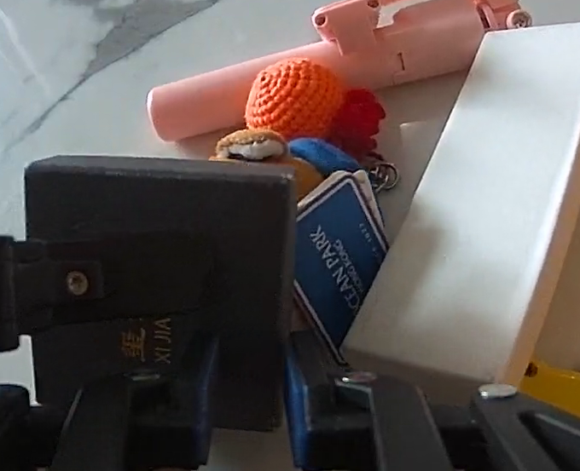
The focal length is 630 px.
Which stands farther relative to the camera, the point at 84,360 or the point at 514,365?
the point at 514,365

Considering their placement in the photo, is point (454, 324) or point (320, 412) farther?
point (454, 324)

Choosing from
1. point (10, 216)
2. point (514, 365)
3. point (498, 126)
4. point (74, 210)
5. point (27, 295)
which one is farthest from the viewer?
point (10, 216)

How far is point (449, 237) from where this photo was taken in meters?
0.21

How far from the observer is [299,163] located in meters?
0.23

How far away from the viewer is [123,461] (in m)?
0.07

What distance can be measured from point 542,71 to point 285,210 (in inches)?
5.73

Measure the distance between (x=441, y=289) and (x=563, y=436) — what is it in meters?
0.12

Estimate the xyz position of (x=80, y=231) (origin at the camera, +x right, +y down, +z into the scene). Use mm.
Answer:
(-48, -1, 144)

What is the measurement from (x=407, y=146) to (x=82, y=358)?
17.4 centimetres

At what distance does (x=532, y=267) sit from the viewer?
0.596 ft

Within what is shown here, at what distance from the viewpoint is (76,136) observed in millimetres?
328

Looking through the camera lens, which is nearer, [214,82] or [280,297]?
[280,297]

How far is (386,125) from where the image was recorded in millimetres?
280

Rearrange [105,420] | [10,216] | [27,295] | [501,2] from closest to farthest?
[105,420] → [27,295] → [501,2] → [10,216]

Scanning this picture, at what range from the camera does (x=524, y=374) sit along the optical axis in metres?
0.18

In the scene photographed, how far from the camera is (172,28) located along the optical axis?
14.02 inches

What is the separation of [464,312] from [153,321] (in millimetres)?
93

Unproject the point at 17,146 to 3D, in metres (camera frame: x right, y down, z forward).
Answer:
(-0.153, -0.049, 0.337)

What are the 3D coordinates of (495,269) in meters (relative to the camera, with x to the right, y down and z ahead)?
(0.063, 0.011, 0.189)

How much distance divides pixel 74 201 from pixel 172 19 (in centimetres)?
25.0

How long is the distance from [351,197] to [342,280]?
28 mm

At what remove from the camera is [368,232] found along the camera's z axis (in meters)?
0.22
